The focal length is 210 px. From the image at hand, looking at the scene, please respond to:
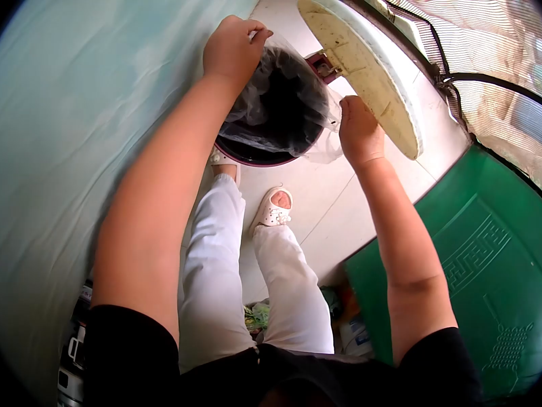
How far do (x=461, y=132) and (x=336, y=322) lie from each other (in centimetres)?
125.3

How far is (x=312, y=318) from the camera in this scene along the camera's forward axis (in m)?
0.375

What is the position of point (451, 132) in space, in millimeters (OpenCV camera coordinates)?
(780, -298, 601)

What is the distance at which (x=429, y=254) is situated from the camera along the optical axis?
8.18 inches

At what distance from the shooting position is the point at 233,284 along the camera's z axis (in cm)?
36.9

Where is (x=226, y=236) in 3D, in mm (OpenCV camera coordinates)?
(-97, 71, 442)

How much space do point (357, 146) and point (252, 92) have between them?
0.546 ft

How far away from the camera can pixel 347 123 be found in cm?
27.9

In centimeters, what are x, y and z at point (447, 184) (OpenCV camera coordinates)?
(79.8, -7.8, 68.5)

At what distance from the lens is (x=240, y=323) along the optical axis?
1.156 feet

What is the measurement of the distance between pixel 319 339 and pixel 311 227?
1.632 ft

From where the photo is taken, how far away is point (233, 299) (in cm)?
35.4

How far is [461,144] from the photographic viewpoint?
2.072 ft

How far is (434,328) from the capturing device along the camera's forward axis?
0.472 feet

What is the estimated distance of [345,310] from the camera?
1016mm
